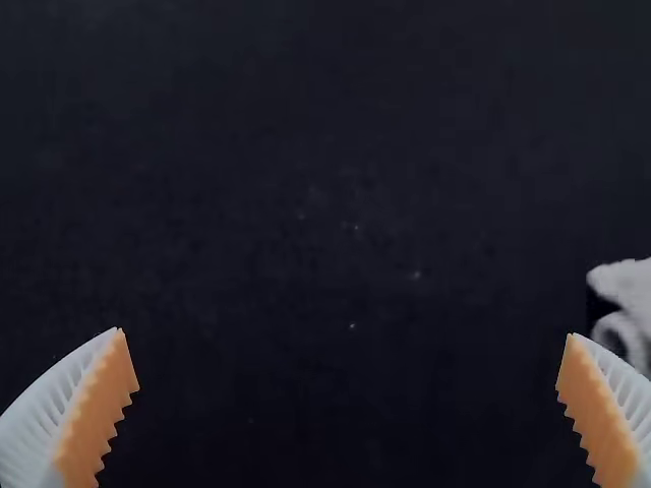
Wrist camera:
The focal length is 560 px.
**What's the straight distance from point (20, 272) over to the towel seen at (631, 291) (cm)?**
29.1 cm or so.

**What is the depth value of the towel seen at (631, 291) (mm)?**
Roughly 240 mm.

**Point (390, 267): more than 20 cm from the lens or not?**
yes

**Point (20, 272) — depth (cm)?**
Roughly 22.0 cm.

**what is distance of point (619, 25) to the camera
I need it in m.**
Roughly 0.371 m from the viewpoint.

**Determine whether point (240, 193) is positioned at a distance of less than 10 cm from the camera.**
no

